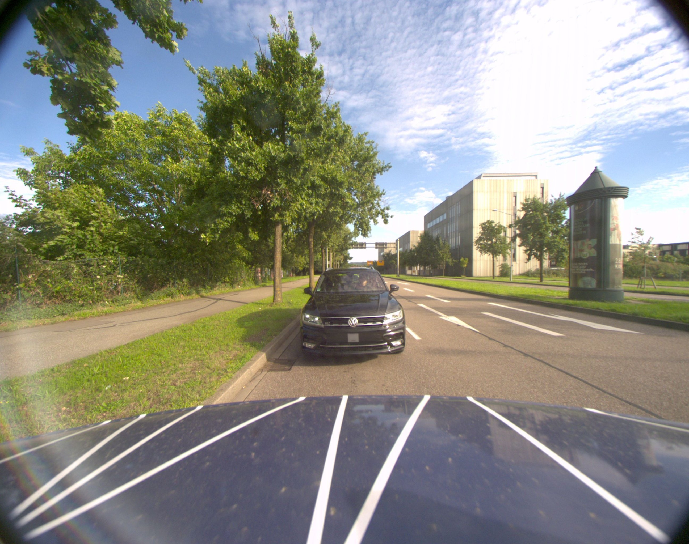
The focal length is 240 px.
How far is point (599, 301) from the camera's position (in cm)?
919

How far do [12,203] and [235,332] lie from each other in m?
10.1

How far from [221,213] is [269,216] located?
452 centimetres

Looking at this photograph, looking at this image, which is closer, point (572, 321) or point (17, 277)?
point (17, 277)

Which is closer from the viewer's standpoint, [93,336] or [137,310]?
[93,336]

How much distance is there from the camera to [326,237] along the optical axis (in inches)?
1033

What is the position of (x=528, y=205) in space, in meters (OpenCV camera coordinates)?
(22.02, -8.38, 29.27)

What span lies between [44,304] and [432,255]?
212 ft

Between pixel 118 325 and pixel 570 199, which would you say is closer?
pixel 118 325

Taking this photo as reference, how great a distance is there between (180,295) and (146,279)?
6.15 ft

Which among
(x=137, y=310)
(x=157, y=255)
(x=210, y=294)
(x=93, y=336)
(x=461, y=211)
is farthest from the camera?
(x=461, y=211)

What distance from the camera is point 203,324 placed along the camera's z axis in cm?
719

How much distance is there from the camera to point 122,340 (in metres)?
5.54

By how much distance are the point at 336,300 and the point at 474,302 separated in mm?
9452

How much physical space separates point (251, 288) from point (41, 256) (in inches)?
440

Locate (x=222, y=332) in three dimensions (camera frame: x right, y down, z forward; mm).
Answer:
(-3239, 1525, 6327)

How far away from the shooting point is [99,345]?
5080mm

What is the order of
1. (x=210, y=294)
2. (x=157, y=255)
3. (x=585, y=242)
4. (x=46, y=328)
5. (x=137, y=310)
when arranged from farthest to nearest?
(x=210, y=294)
(x=157, y=255)
(x=585, y=242)
(x=137, y=310)
(x=46, y=328)

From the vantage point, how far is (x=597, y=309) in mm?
7897

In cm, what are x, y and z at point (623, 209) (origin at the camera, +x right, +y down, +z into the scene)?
(1063, -251, 927)

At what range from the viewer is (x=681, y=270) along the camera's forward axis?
129 ft

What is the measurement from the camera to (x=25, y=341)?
5151 millimetres

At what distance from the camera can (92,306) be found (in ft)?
24.5
